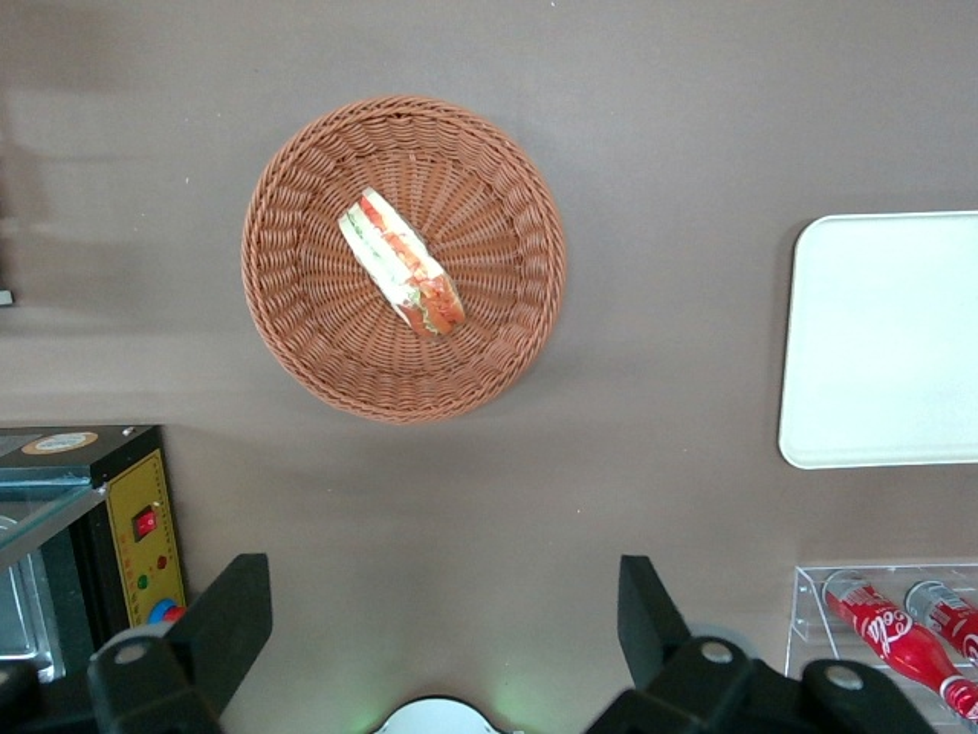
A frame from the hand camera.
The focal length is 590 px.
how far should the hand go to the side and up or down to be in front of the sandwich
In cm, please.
6.7 to the left and 7.2 up
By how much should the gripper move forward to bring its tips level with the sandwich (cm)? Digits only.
38.0
